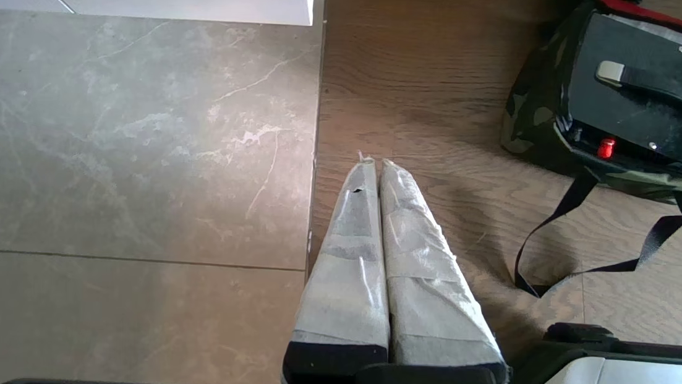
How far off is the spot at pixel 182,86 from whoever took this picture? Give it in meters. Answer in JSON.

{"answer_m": 0.690}

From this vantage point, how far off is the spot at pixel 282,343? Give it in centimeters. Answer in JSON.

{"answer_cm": 61.3}

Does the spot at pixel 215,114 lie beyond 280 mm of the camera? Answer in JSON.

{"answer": true}

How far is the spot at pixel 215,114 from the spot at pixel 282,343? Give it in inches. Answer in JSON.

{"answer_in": 15.4}

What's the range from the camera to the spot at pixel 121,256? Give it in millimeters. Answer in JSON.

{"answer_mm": 634}

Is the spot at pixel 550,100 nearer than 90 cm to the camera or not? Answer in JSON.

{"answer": true}

